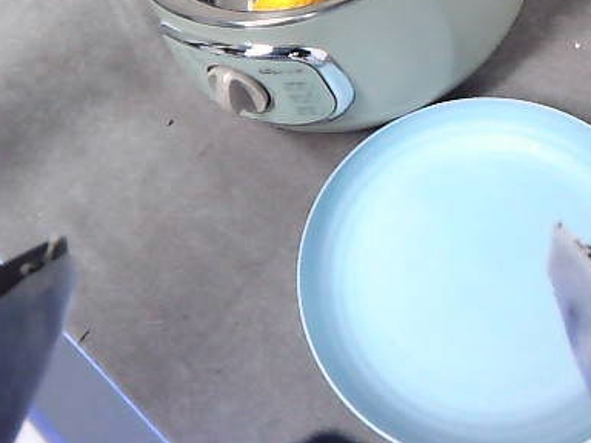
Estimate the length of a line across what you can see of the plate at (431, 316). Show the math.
Real size ≈ 20.0 cm
Opposite edges: (389, 439), (572, 117)
Size in pixels = √((572 - 389)² + (439 - 117)²) = 370 px
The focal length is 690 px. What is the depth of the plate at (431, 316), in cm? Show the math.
Depth = focal length · real size / size in pixels = 690 · 20.0 / 370 = 37.3 cm
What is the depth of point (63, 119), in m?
0.55
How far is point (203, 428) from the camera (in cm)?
39.6
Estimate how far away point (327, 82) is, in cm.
37.9
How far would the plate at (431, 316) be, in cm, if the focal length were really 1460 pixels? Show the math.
Depth = focal length · real size / size in pixels = 1460 · 20.0 / 370 = 78.9 cm
